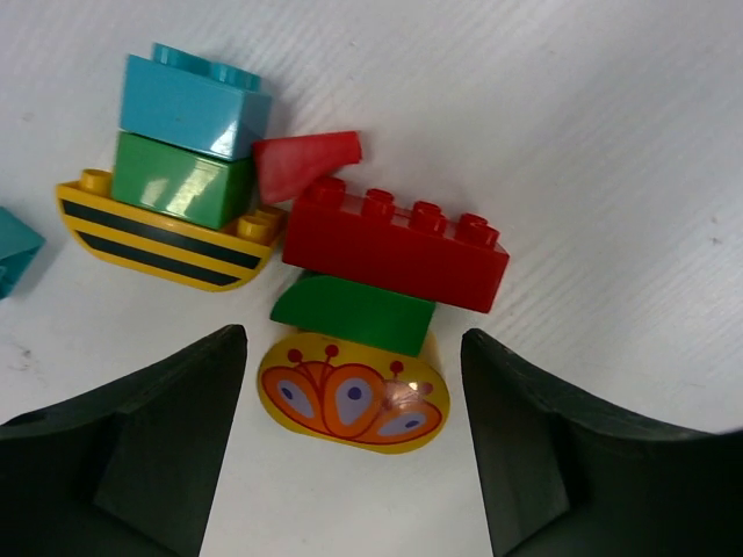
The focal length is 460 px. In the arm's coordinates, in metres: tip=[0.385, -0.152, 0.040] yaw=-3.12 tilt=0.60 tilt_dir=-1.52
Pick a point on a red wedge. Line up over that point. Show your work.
Red wedge: pixel (304, 163)
Going straight down, the gripper lands at: (350, 336)
Offset right in the image: about -0.014 m
Offset up in the image: about 0.055 m
Image right, in the arm's axes = (cos(yaw), sin(yaw)) = (cos(-3.12), sin(-3.12)) = (-1.000, -0.022)
Image up, in the arm's axes = (-sin(yaw), cos(yaw)) = (0.022, -1.000)
Move = offset right * image right + offset up * image up = -0.014 * (-1.000, -0.022) + 0.055 * (0.022, -1.000) = (0.015, -0.055) m
Goal = tip + move = (0.385, -0.152) + (0.015, -0.055) = (0.400, -0.207) m
Length of the move = sqrt(0.015^2 + (-0.055)^2) = 0.057 m
Lined up already (within 0.02 m)? 0.057 >= 0.02, so no
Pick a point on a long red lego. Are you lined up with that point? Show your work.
Long red lego: pixel (395, 244)
Going straight down, the gripper lands at: (350, 336)
Offset right in the image: about 0.014 m
Offset up in the image: about 0.034 m
Image right, in the arm's axes = (cos(yaw), sin(yaw)) = (cos(-3.12), sin(-3.12)) = (-1.000, -0.022)
Image up, in the arm's axes = (-sin(yaw), cos(yaw)) = (0.022, -1.000)
Move = offset right * image right + offset up * image up = 0.014 * (-1.000, -0.022) + 0.034 * (0.022, -1.000) = (-0.013, -0.034) m
Goal = tip + move = (0.385, -0.152) + (-0.013, -0.034) = (0.372, -0.186) m
Length of the move = sqrt((-0.013)^2 + (-0.034)^2) = 0.036 m
Lined up (within 0.02 m)? 0.036 >= 0.02, so no
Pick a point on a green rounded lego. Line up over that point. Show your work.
Green rounded lego: pixel (354, 315)
Going straight down, the gripper lands at: (350, 336)
Offset right in the image: about 0.002 m
Offset up in the image: about 0.012 m
Image right, in the arm's axes = (cos(yaw), sin(yaw)) = (cos(-3.12), sin(-3.12)) = (-1.000, -0.022)
Image up, in the arm's axes = (-sin(yaw), cos(yaw)) = (0.022, -1.000)
Move = offset right * image right + offset up * image up = 0.002 * (-1.000, -0.022) + 0.012 * (0.022, -1.000) = (-0.002, -0.012) m
Goal = tip + move = (0.385, -0.152) + (-0.002, -0.012) = (0.383, -0.164) m
Length of the move = sqrt((-0.002)^2 + (-0.012)^2) = 0.012 m
Lined up already (within 0.02 m)? 0.012 < 0.02, so yes
